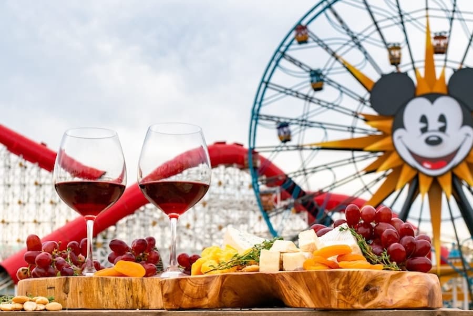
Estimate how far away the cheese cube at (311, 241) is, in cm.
120.5
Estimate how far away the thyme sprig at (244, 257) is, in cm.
126.0
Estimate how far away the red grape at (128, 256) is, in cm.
166.5
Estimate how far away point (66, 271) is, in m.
1.618
